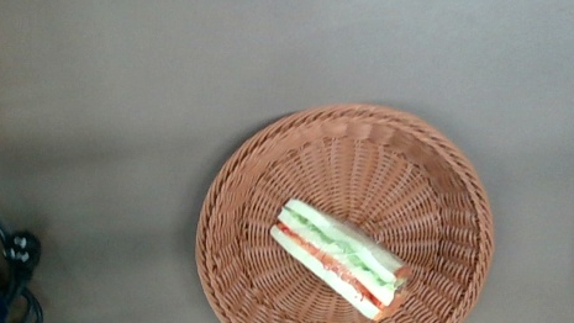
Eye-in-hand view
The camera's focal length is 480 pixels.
<question>More than 10 cm wide: is that true of the sandwich? Write 1 for yes and 0 for no.</question>
<answer>0</answer>
<question>distance the sandwich at (340,258) and the basket at (256,307)
Report lengths in cm. No need to be exact. Digits only.</question>
<answer>14</answer>
